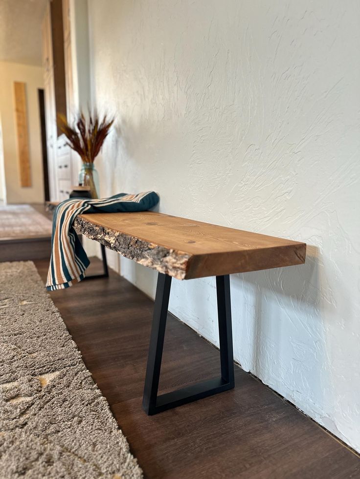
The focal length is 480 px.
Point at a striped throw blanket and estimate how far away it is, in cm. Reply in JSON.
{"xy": [69, 240], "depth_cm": 174.8}
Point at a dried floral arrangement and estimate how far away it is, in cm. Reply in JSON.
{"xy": [86, 141], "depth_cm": 235.5}
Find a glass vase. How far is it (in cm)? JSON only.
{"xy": [90, 178], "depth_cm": 239.6}
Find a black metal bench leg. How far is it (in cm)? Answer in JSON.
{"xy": [158, 346], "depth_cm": 134.1}
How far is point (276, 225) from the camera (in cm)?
142.6
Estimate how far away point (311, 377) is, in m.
1.359
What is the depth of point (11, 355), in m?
1.575
